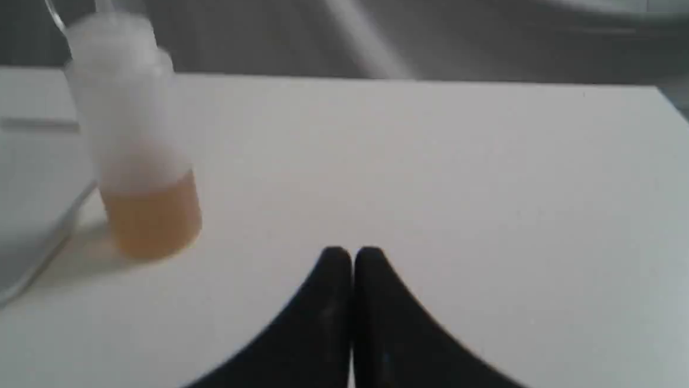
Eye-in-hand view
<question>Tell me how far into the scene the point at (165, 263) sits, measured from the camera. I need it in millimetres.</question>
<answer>About 409 mm</answer>
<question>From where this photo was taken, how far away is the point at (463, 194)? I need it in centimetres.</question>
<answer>About 49.4 cm</answer>
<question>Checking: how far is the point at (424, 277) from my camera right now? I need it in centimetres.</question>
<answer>About 40.1 cm</answer>
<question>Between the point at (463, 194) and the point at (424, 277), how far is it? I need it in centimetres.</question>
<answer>About 12.3 cm</answer>
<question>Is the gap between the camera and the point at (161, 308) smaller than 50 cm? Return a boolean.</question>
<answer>True</answer>
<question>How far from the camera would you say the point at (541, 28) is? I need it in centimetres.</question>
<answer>About 88.5 cm</answer>
